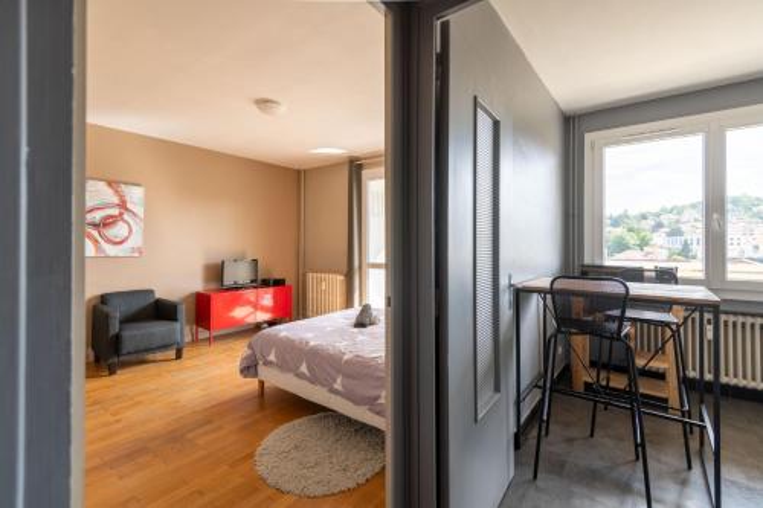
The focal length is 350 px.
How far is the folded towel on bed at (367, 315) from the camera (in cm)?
307.6
